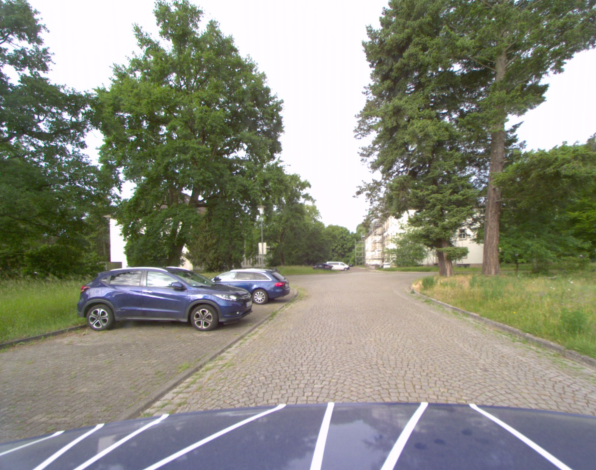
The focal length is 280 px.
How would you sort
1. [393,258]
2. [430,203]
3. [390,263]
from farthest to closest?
[390,263], [393,258], [430,203]

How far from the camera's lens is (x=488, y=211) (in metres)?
16.6

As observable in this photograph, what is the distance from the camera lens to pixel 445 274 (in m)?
19.0

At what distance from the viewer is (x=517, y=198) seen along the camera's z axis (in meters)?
14.7

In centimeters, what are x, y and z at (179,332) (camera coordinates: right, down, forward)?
(-303, 258, 741)

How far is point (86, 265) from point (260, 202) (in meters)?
16.7

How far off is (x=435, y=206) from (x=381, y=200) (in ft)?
18.3

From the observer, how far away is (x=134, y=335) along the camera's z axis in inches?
288

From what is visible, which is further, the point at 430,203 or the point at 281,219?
the point at 281,219

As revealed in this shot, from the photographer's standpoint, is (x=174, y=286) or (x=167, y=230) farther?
(x=167, y=230)

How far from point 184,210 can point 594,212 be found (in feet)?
113

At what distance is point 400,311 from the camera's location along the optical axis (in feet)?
29.4

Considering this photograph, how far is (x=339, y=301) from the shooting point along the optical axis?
11859 mm

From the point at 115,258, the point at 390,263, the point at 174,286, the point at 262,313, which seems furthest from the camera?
the point at 115,258

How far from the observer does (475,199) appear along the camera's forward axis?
17.5 m

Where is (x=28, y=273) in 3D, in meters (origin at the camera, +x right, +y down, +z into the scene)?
(-21.83, 3.38, 25.52)

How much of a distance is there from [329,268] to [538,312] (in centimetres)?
3984

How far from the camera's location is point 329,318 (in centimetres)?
827

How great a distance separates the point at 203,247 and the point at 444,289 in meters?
40.4

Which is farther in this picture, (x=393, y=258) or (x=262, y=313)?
(x=393, y=258)

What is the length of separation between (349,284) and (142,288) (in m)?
15.4

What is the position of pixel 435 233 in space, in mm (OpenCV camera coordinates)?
(9080, -102, 17203)

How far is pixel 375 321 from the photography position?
7418 millimetres
